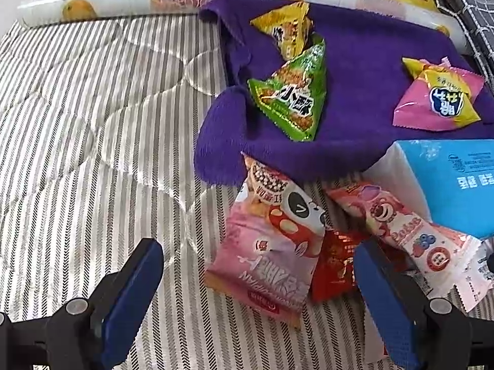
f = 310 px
<question>If this photo were placed immediately to the left of another photo, would the purple towel at (366,46) be closer to the join than to this photo's outer edge?
Options: no | yes</question>
<answer>yes</answer>
<question>Imagine arms parked at each side of the frame. Which arm, right or left, would need to stretch more to reach the purple towel at (366,46)?
Options: left | right</question>
<answer>left</answer>
